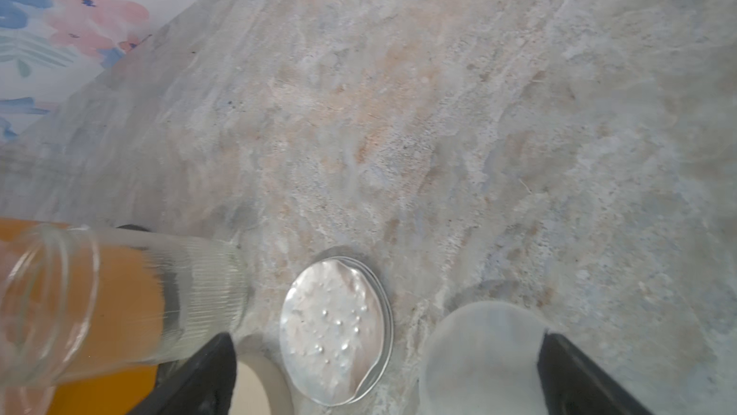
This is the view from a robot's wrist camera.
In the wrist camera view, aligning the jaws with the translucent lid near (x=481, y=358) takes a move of 47 mm right and 80 mm down.
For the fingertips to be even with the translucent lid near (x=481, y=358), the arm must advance 53 mm.
